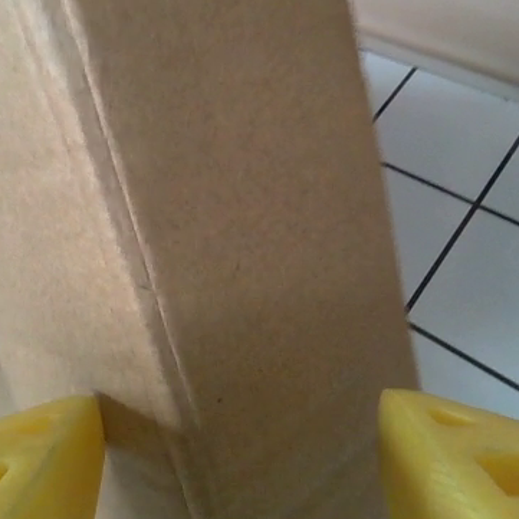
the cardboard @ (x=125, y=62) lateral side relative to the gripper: left
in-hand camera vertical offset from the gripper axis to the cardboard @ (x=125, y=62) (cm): 5.7 up
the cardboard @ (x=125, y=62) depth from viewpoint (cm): 7.1
